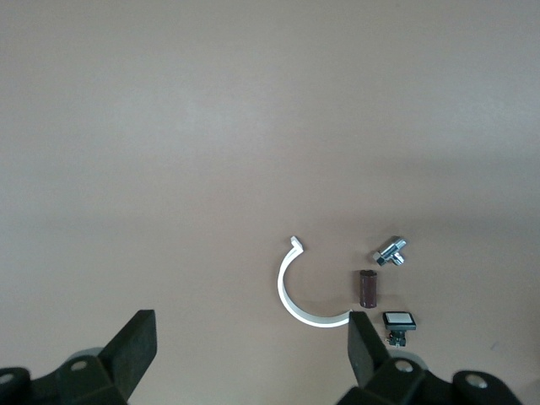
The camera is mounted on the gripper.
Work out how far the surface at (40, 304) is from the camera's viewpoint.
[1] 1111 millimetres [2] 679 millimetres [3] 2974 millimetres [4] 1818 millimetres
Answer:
[2]
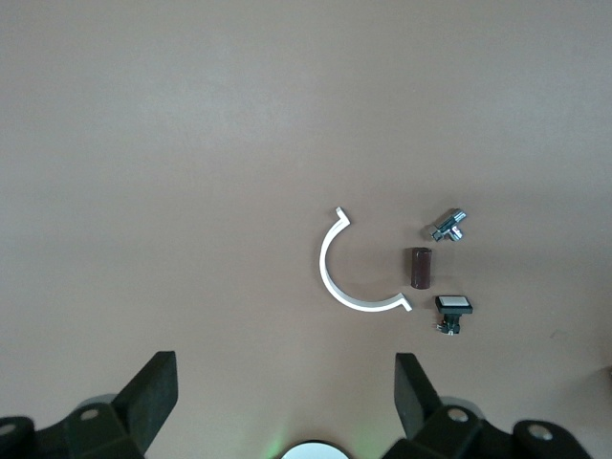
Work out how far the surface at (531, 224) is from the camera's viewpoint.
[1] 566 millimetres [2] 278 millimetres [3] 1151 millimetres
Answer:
[1]
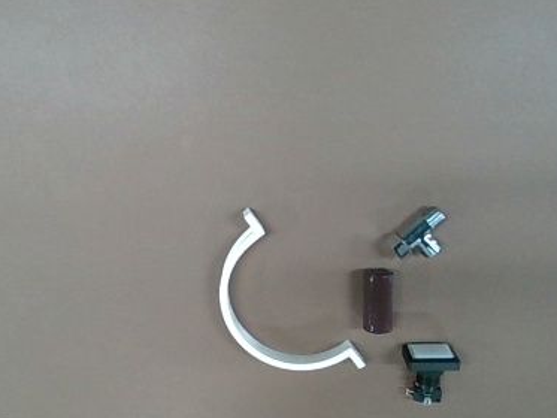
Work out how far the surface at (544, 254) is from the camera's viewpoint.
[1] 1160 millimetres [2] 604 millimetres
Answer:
[2]
